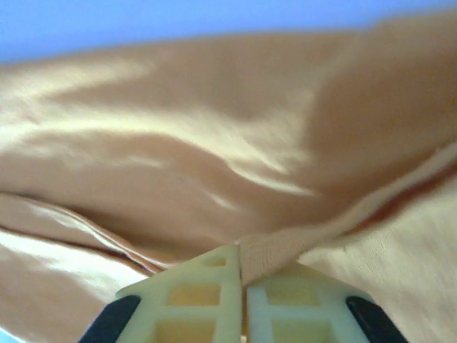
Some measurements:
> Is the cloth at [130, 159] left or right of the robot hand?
left
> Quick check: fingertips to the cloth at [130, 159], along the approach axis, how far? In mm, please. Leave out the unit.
72
